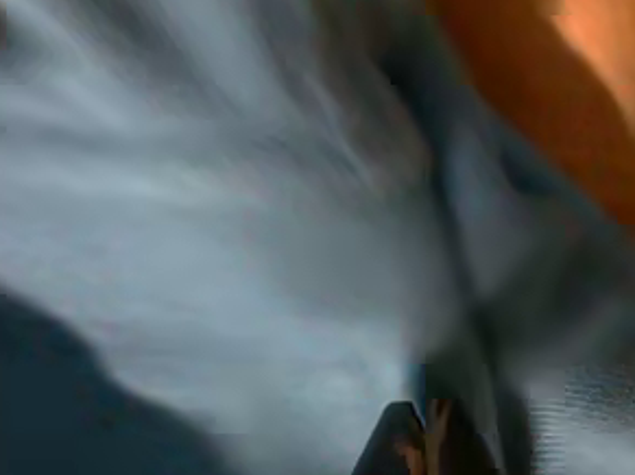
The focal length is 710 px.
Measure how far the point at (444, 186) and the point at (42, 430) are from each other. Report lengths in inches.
4 inches

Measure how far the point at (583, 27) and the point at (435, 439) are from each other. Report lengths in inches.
2 inches

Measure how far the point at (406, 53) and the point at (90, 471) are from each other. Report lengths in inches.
4 inches

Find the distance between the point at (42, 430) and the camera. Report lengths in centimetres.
16 centimetres

